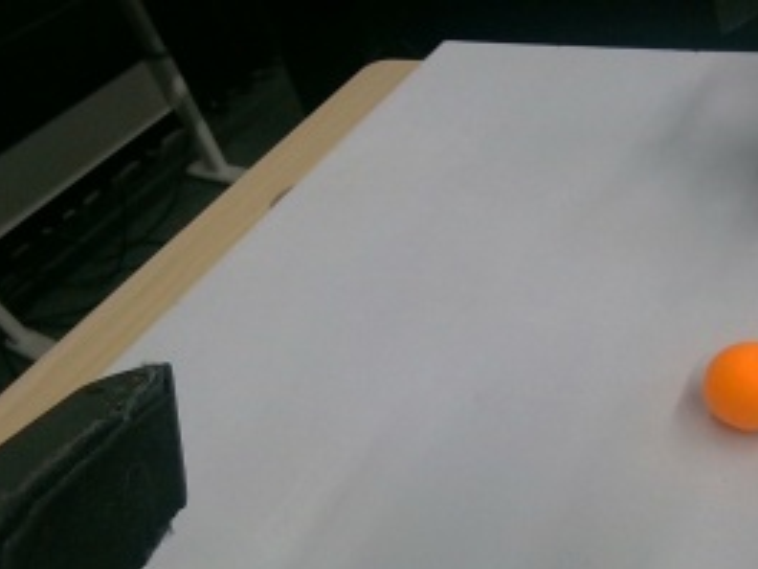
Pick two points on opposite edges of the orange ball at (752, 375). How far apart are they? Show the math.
True span ≈ 3.8 cm
Opposite edges: (752, 343), (752, 429)
Span in pixels = 429 − 343 = 86 px
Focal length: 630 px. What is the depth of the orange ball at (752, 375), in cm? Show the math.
Distance = focal length × true span / span in pixels = 630 × 3.8 / 86 = 27.8 cm
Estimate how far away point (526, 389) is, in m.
0.340
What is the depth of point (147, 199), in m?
2.001
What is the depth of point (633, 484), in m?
0.291
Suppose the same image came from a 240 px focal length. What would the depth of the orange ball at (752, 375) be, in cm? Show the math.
Distance = focal length × true span / span in pixels = 240 × 3.8 / 86 = 10.6 cm
